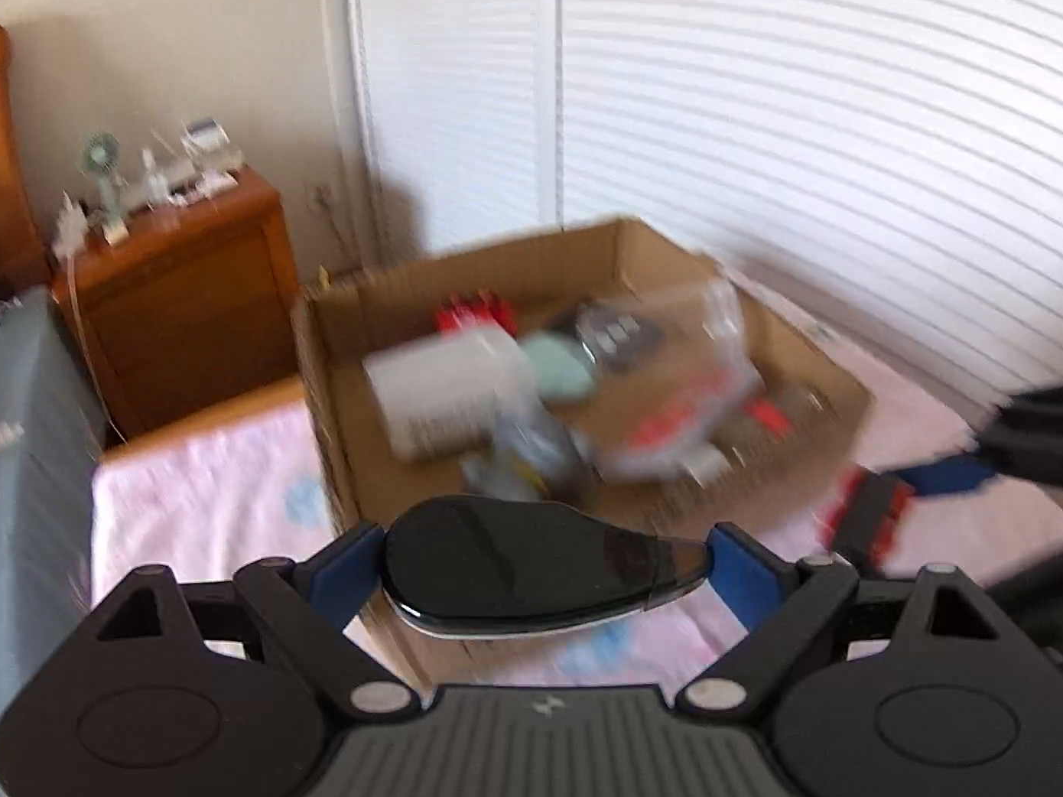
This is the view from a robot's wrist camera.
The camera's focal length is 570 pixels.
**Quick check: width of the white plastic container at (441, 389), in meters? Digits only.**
0.081

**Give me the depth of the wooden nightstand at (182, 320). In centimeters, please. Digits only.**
89.8

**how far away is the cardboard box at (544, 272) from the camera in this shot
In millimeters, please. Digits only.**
415

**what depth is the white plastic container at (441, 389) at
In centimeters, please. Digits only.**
28.6

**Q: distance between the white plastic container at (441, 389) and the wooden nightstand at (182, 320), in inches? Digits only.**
34.9

